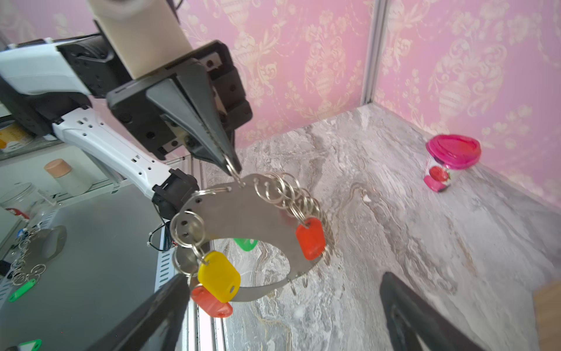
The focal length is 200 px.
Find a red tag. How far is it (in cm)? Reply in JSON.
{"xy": [310, 237], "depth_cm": 14.9}
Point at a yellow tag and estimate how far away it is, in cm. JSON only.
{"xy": [219, 275], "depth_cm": 13.6}
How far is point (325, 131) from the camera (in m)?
0.72
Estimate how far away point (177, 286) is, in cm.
8.7
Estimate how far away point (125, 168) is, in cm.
38.2
